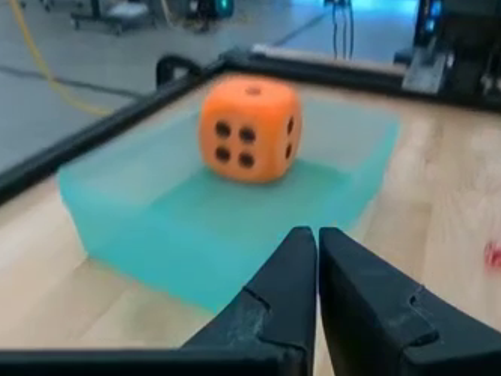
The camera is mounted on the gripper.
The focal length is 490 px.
Q: What lateral correction lines the TCP up with the orange die at [250, 134]?
A: left: 1.1 in
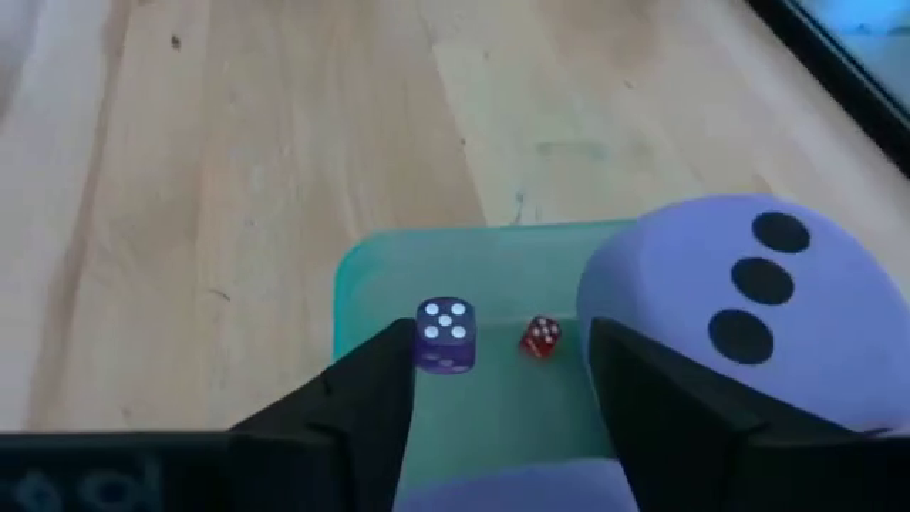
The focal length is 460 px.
Q: What lateral correction lines the TCP up with the tiny red die at [539, 337]?
A: right: 1.0 in
